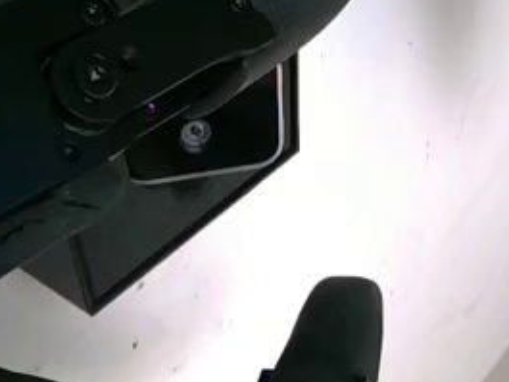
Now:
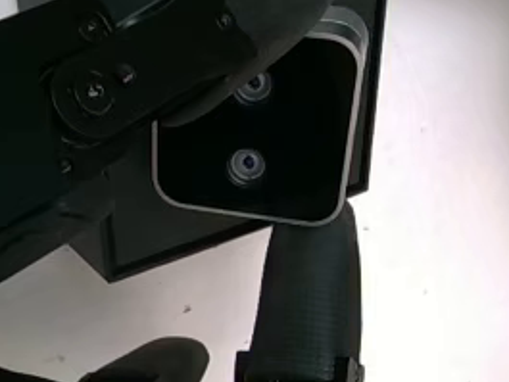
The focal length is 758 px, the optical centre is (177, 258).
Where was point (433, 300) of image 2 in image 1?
[348, 202]
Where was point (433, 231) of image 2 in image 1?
[341, 143]
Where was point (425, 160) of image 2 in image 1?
[327, 82]
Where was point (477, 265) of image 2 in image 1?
[380, 159]
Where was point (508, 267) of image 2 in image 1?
[406, 152]
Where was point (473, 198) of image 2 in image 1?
[371, 102]
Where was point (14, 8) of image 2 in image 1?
out of view
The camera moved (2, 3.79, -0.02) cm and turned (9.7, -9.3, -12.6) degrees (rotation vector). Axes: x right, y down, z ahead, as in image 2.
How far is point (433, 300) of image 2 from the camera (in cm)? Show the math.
In image 1: (348, 202)
Lens distortion: small
With the camera's turn undone = (348, 202) rotated by (-9.7, 9.3, 12.6) degrees = (478, 386)
Disparity in y = 386 - 300 = 86 px
Pixels from centre = 386 - 258 = 128 px
Depth = (focal length * move down - pixels from centre * move ahead) / disparity = (758 * 3.79 - 128 * (-0.02)) / 86 = (2872.82 - (-2.56)) / 86 = 2875.38 / 86 = 33.4 cm
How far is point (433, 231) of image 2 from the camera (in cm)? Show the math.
In image 1: (341, 143)
Lens distortion: small
With the camera's turn undone = (341, 143) rotated by (-9.7, 9.3, 12.6) degrees = (481, 323)
Disparity in y = 323 - 231 = 92 px
Pixels from centre = 323 - 258 = 65 px
Depth = (focal length * move down - pixels from centre * move ahead) / disparity = (758 * 3.79 - 65 * (-0.02)) / 92 = (2872.82 - (-1.3)) / 92 = 2874.12 / 92 = 31.2 cm
